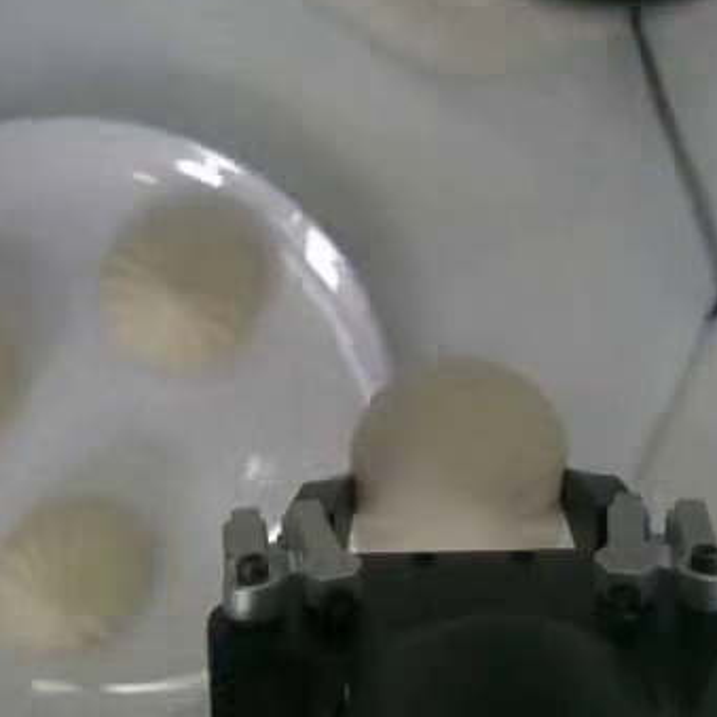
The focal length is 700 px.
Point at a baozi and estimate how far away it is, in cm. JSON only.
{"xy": [457, 451], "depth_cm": 23.1}
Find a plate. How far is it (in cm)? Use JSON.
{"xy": [322, 278], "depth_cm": 39.6}
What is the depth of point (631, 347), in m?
0.495
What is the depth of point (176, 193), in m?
0.366
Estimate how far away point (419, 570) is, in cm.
16.0
